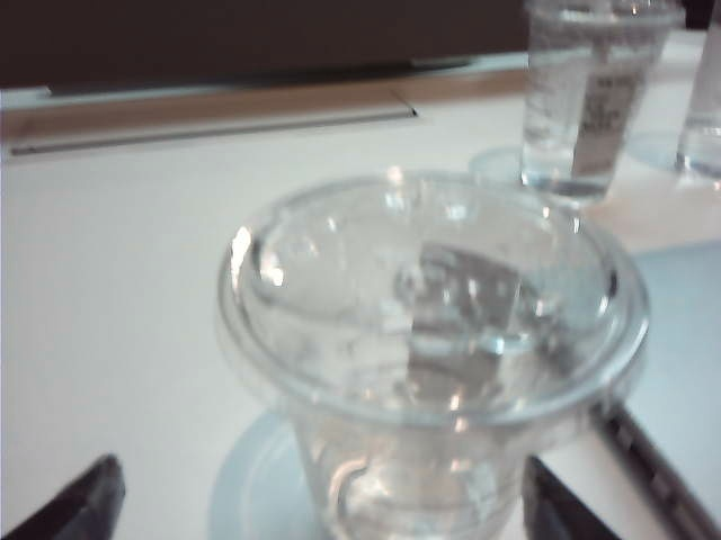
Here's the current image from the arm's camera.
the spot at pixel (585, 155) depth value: 0.345 meters
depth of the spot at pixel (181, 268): 0.307 meters
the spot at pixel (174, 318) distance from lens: 0.269 meters
